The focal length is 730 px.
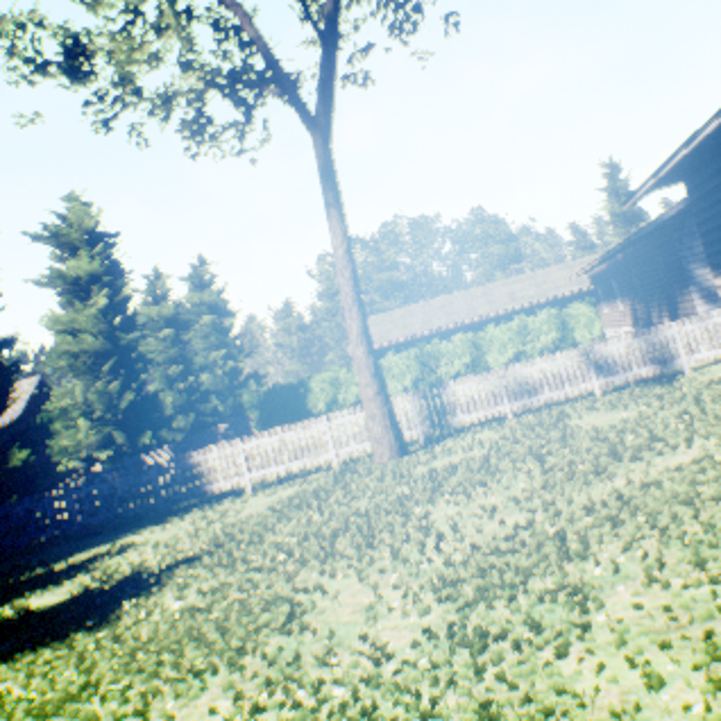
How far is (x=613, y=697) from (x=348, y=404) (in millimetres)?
41729

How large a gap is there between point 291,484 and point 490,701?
14.8 m

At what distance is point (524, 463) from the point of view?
43.1ft

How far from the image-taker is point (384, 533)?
36.7 feet

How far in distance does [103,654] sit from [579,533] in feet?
18.3

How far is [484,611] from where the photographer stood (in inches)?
268

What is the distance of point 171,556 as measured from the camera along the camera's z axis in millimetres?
14771

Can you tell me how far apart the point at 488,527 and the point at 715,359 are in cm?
1372

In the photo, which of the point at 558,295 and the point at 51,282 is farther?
the point at 558,295

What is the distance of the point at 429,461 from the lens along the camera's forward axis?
16.6m

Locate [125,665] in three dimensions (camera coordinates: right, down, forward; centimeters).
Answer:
(-237, 308, 863)

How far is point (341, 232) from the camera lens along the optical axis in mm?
18542

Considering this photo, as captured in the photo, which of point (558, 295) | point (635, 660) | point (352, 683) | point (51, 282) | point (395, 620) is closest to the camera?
point (635, 660)

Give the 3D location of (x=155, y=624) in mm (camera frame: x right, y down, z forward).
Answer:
(-2425, 3116, 9992)

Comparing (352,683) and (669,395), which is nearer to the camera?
(352,683)

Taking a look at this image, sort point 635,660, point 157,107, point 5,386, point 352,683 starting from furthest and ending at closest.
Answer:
point 5,386, point 157,107, point 352,683, point 635,660

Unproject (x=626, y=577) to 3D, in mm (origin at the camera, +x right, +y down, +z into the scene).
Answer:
(2409, 1878, 6636)

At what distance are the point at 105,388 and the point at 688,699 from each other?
33.2 m

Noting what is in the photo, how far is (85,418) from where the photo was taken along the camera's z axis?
3510cm

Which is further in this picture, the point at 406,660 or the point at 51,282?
the point at 51,282

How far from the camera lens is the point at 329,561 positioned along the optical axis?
10.4 meters

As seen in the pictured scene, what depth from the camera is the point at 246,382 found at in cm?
5076

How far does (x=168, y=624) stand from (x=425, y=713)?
5111mm
